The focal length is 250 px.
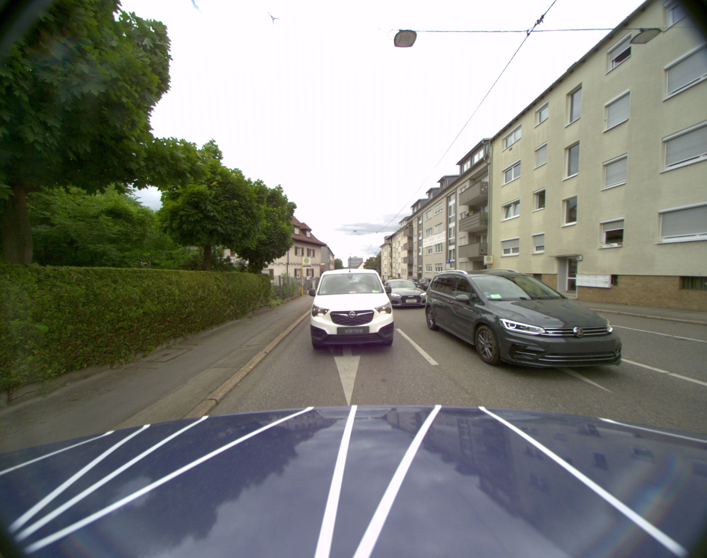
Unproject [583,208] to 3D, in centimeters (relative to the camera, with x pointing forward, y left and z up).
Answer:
(1358, -1248, 398)

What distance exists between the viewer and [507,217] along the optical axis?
809 inches

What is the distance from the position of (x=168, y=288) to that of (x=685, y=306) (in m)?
17.2

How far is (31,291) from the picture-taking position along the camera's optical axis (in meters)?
3.00

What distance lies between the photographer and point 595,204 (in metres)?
12.9

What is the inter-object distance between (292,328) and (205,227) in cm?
383

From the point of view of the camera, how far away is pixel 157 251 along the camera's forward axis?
11151 millimetres

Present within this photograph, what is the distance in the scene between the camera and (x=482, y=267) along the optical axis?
25452mm

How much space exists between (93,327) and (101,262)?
823cm

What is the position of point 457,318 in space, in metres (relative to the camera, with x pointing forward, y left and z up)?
(5.19, -2.14, -0.77)

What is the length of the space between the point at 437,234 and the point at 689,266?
2660 centimetres

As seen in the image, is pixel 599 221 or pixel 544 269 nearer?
pixel 599 221

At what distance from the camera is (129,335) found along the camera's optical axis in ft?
13.7

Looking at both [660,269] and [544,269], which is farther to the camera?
[544,269]

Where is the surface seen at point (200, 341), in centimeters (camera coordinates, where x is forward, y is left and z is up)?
(628, 390, -151)

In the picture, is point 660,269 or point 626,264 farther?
point 626,264

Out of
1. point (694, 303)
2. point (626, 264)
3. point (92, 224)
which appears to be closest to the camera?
point (92, 224)

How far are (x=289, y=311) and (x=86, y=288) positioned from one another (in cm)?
874

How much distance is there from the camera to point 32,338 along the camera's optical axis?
9.48 ft

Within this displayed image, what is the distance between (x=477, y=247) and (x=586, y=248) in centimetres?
955

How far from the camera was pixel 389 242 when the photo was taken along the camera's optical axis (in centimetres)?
7382

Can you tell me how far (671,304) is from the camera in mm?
9992

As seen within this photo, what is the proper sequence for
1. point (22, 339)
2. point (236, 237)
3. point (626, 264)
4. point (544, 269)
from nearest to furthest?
point (22, 339)
point (236, 237)
point (626, 264)
point (544, 269)
